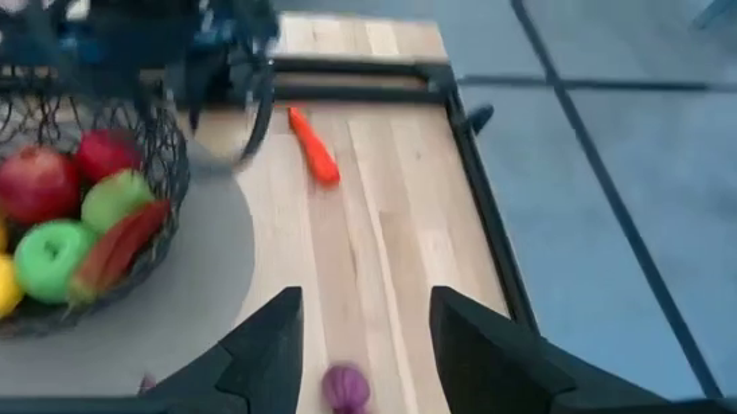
How far should the jaws open to grab the pepper at <104, 268>? Tell me briefly.
=> The real-world width of the pepper at <104, 268> is close to 34 millimeters.
So how long's the pepper at <104, 268>? Tell me briefly.
=> Measured along its longest side, the pepper at <104, 268> is about 122 millimeters.
